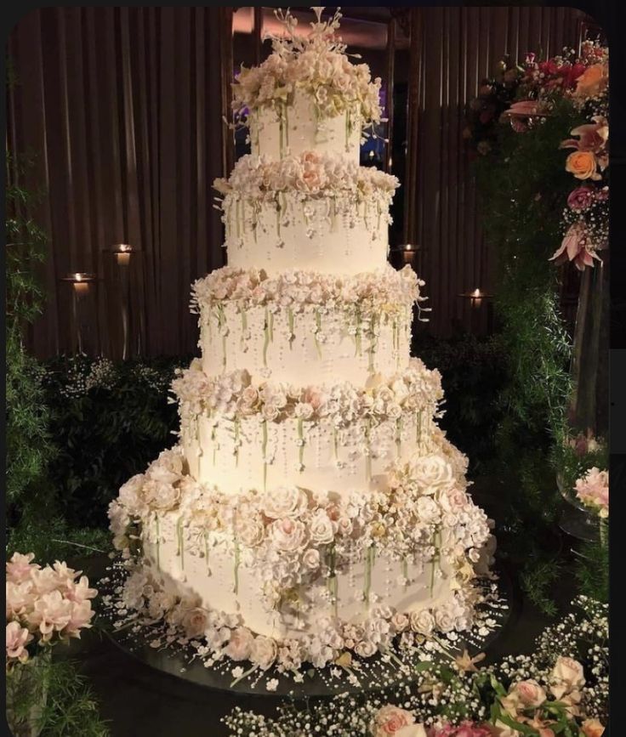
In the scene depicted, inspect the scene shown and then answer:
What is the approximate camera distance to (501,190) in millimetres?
2920

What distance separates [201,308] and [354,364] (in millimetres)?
639

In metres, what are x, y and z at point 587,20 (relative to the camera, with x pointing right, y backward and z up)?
(0.79, -2.09, 1.01)

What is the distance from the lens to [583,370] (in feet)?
9.45

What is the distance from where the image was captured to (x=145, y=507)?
2.86m

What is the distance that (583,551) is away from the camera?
9.59 ft

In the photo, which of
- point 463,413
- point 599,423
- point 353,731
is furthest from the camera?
point 463,413

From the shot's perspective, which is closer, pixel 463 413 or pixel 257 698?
pixel 257 698

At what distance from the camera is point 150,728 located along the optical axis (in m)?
2.36

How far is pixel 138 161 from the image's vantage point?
3076 millimetres

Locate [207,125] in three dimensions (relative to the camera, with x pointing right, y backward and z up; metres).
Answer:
(-0.42, -2.89, 0.98)

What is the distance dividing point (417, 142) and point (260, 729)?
2193 millimetres

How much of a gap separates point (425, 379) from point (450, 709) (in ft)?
3.85

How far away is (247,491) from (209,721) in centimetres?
77

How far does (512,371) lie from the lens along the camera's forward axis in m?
3.59

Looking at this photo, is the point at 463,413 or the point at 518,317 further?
the point at 463,413

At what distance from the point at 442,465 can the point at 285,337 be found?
793 mm

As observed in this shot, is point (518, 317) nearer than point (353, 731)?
No

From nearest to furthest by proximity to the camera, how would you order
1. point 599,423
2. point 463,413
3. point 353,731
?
point 353,731, point 599,423, point 463,413

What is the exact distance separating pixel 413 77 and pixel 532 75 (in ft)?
1.41

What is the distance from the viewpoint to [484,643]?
9.20 feet

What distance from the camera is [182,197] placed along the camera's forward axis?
9.76 ft

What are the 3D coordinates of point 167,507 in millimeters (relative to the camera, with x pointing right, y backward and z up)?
(-565, -2805, -543)
